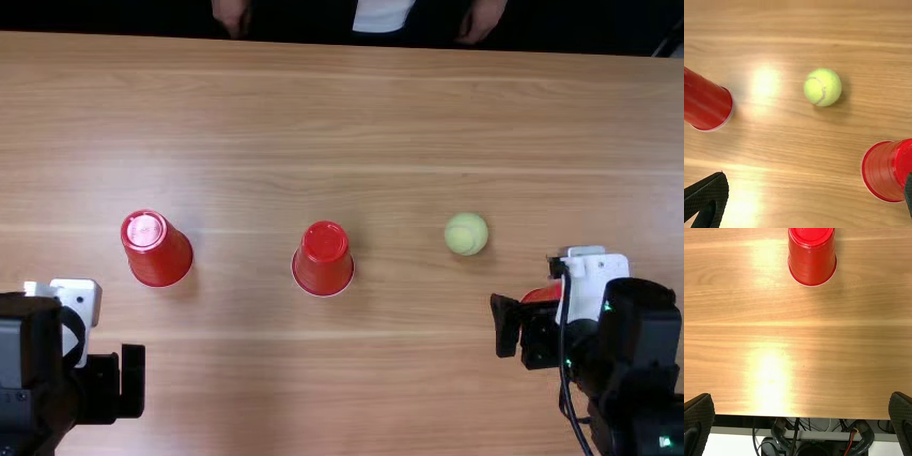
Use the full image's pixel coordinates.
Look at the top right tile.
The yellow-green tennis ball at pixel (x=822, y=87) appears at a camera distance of 29.1cm.
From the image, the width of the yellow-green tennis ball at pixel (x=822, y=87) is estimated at 6.4cm.
